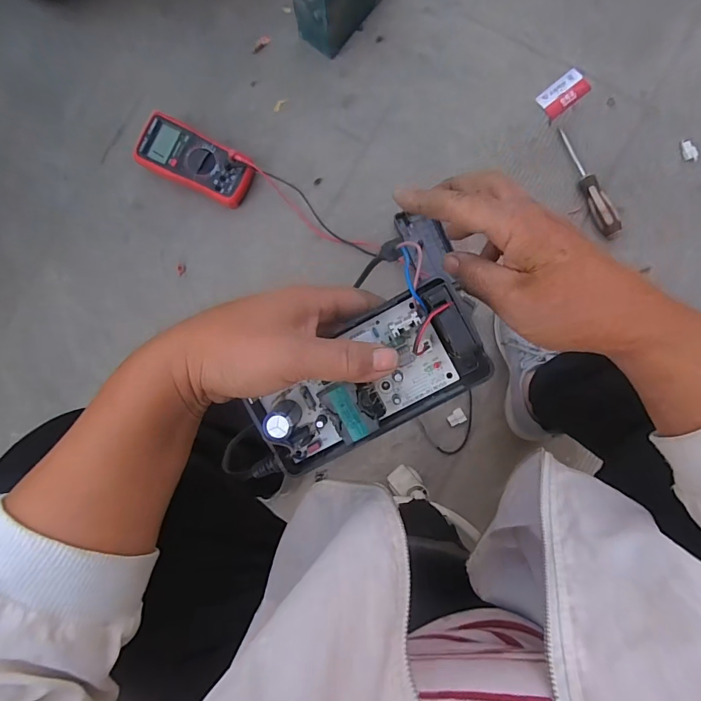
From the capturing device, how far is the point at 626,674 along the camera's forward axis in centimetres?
18.8

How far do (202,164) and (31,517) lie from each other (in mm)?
658

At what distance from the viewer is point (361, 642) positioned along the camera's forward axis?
190mm

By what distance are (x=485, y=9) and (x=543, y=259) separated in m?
0.816

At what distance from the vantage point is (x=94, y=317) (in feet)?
2.447

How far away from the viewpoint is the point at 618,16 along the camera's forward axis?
777 millimetres

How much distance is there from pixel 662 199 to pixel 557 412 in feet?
1.479

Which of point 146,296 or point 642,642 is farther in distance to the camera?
point 146,296

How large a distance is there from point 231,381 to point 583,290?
0.184 m

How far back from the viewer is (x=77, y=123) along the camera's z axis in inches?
30.98

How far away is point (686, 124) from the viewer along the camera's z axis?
74.7 cm

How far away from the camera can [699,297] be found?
28.68 inches

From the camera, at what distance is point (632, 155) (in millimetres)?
742

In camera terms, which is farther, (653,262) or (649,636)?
(653,262)

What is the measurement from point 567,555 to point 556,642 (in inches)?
2.31

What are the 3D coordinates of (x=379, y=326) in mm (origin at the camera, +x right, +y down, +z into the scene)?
(18, -15, 268)

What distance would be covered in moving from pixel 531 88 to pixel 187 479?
32.75 inches

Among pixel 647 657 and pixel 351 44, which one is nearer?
pixel 647 657

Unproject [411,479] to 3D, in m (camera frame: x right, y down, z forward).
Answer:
(0.097, 0.206, 0.681)

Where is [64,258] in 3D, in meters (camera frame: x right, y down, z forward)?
(-0.514, -0.165, 0.769)

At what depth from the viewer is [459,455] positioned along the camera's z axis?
0.717 m
